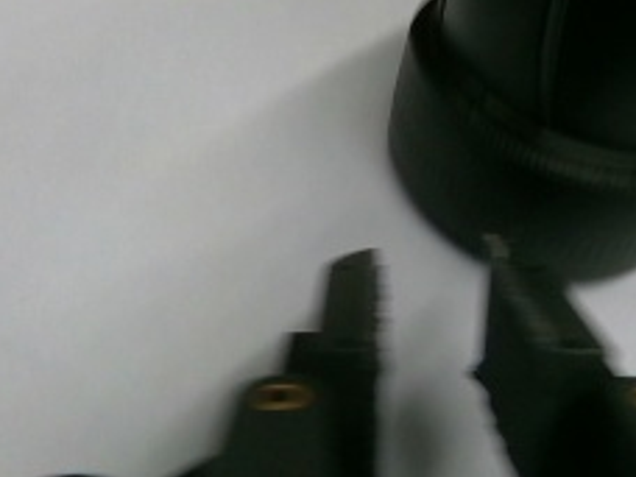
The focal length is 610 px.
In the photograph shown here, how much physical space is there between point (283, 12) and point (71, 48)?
0.214 feet

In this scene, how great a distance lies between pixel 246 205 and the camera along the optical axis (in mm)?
157

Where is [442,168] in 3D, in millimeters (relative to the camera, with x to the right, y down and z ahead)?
(26, -15, 125)

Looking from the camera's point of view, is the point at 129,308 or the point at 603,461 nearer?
the point at 603,461

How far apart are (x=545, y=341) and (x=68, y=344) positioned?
0.347 ft

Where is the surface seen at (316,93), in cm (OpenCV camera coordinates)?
(0.0, -4.2, 17.8)

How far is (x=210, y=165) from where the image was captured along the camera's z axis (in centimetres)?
16.4

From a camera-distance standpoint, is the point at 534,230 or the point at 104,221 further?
the point at 104,221

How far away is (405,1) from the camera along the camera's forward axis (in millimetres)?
201

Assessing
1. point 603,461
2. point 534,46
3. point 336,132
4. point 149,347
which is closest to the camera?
point 603,461

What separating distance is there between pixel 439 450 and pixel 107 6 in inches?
6.67

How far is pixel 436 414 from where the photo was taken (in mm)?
125

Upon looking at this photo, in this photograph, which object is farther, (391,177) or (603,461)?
(391,177)

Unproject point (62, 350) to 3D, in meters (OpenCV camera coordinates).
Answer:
(-0.055, 0.025, 0.137)

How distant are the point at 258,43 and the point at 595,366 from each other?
15.2 cm

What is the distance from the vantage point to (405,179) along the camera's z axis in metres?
0.154

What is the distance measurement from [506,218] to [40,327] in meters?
0.104

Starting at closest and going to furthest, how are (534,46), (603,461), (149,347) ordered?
(603,461) < (534,46) < (149,347)

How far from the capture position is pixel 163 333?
138mm

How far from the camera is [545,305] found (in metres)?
0.081

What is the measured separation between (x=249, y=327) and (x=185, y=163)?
2.05 inches

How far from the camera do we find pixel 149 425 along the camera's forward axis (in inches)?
4.99

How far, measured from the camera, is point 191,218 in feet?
0.509
